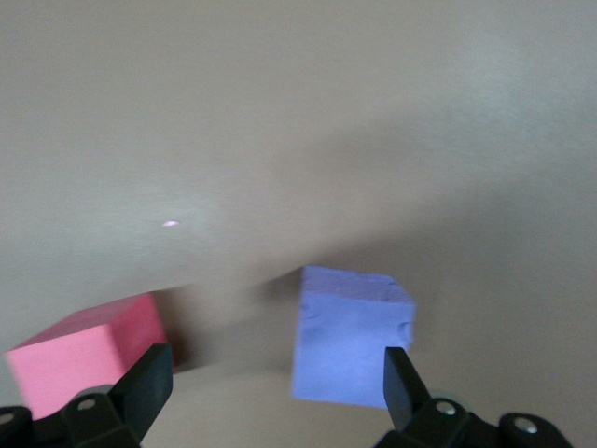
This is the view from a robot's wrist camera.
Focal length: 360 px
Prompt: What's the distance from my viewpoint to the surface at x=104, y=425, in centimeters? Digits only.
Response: 9

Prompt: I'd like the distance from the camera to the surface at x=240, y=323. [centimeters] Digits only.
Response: 26

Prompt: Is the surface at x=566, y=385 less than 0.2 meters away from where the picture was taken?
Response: no

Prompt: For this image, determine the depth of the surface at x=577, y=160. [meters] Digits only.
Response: 0.24

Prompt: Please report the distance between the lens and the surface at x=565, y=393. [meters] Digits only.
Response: 0.26

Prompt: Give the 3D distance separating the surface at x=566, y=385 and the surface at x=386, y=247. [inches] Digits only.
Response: 7

